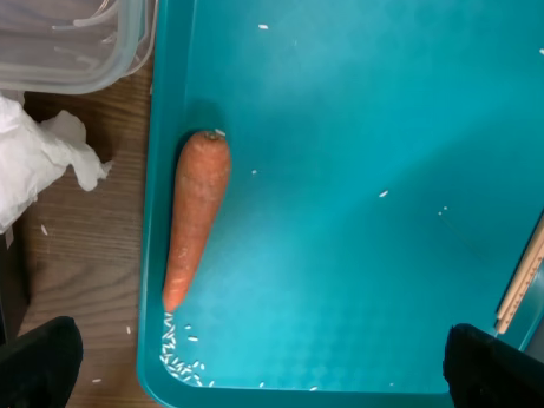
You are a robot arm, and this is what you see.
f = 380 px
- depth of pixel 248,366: 303 millimeters
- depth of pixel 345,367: 316 millimeters
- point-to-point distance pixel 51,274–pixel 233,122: 162 millimeters
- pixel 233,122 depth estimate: 226 millimeters
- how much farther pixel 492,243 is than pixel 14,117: 129 millimeters
